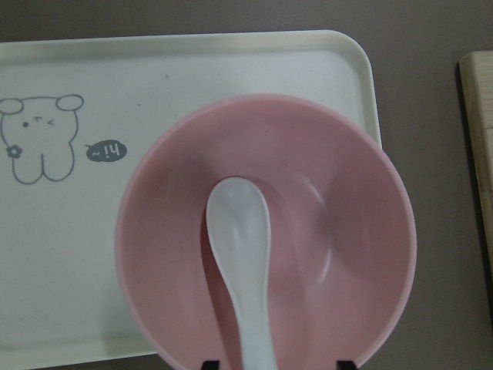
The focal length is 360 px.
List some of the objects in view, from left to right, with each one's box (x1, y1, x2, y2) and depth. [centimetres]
1. white tray: [0, 31, 381, 370]; 25.6 cm
2. pink bowl: [116, 95, 417, 370]; 21.7 cm
3. white spoon: [206, 177, 277, 370]; 21.0 cm

